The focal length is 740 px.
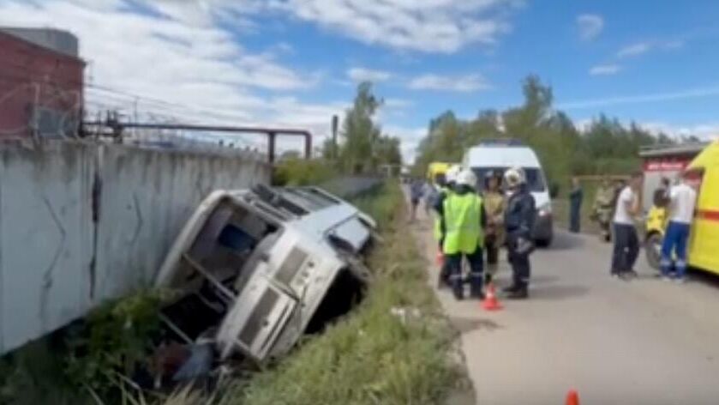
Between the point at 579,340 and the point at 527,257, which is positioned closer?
the point at 579,340

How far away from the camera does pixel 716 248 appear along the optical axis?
1044 cm

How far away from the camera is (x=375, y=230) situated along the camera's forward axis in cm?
1709

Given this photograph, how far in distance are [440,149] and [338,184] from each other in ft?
182

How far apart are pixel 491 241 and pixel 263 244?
3.24 m

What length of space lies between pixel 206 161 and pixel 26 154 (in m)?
6.00

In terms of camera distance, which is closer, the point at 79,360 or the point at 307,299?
the point at 79,360

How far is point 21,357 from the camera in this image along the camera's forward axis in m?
5.85

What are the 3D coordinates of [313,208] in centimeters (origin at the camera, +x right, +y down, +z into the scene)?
(-79, 9, 1260)

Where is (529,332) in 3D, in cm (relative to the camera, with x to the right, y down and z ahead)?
(176, 135, 767)

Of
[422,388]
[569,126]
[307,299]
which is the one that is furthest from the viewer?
[569,126]

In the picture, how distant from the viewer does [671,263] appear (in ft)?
37.6

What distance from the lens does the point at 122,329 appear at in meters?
7.12

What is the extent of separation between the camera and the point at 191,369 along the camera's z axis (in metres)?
7.53

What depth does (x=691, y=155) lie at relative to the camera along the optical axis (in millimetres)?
16172

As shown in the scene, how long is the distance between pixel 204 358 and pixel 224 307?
54.9 inches

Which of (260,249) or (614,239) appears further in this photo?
(614,239)

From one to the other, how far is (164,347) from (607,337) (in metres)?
4.58

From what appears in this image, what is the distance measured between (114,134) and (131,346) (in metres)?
7.17

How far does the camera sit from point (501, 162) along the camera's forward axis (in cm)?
1784

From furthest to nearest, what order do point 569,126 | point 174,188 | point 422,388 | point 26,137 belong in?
1. point 569,126
2. point 174,188
3. point 26,137
4. point 422,388

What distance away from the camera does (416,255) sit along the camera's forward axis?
13.5 meters

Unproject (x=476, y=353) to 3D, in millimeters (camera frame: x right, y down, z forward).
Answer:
(1069, 1387, 6785)
